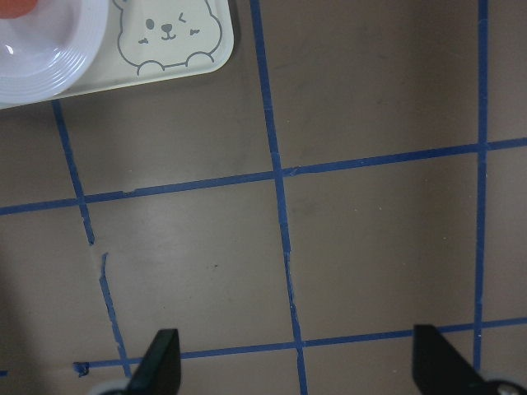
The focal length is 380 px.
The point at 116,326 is 0.000 meters above the table.
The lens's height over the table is 0.465 meters.
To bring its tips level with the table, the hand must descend 0.324 meters.
